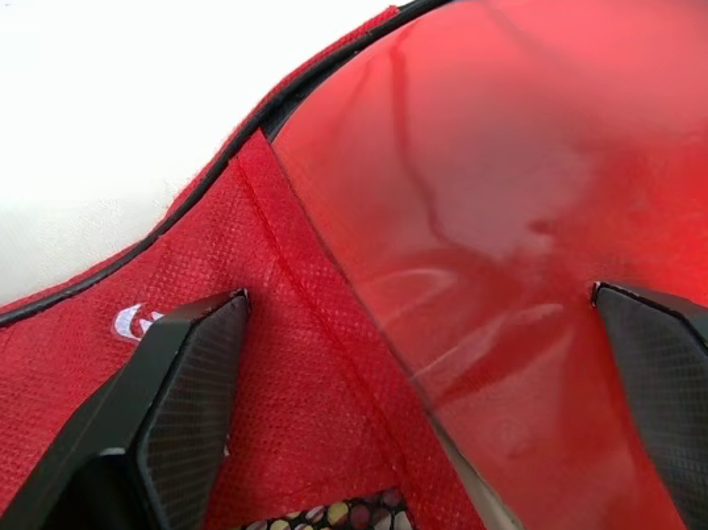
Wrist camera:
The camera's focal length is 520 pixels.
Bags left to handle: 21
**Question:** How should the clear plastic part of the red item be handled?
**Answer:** Gently, without creasing or tearing it

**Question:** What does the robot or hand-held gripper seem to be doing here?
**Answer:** Handling a red fabric bag

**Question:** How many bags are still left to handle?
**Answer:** There are 21 bags left to handle.

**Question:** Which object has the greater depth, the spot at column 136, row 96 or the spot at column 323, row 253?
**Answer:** The spot at column 136, row 96.

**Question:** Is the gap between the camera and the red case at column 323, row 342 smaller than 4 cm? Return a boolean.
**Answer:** False

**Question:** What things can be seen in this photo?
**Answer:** A red fabric item with a clear plastic window and black edging, two dark gripper fingers, and a white surface.

